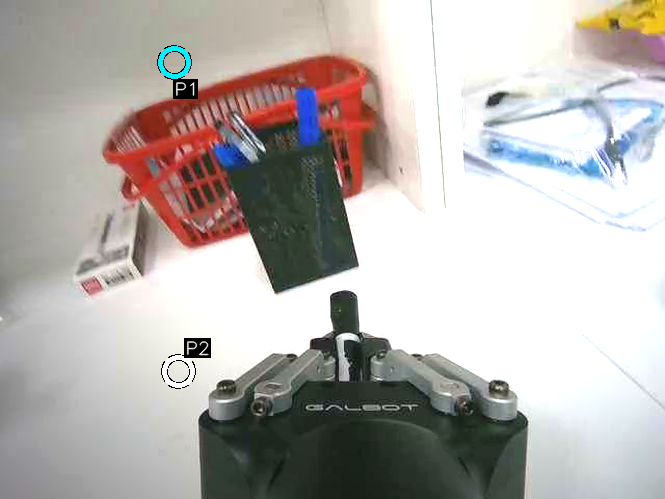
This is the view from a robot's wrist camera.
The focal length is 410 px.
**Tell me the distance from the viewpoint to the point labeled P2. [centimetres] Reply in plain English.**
Roughly 28.0 cm.

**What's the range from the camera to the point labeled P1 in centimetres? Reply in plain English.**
Roughly 45.9 cm.

